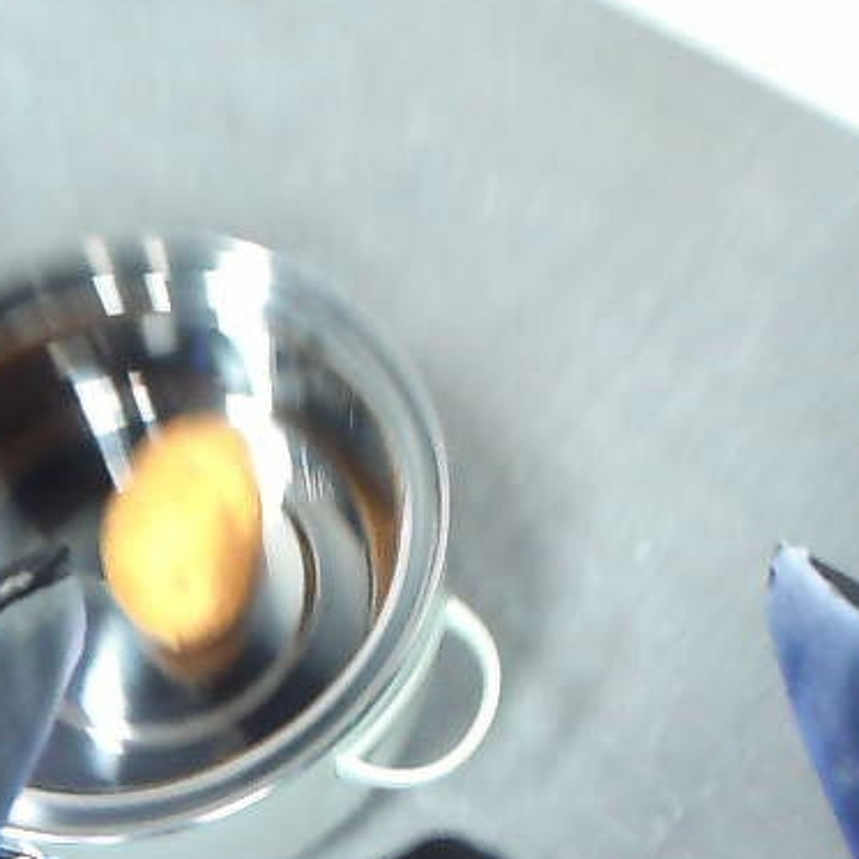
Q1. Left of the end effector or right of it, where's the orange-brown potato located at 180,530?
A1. Left

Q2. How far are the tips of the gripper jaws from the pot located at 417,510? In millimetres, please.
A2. 261mm

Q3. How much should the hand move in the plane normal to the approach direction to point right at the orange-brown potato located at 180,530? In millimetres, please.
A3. Left by 98mm, down by 138mm

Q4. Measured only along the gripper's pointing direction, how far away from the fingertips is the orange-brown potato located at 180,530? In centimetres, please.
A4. 25cm

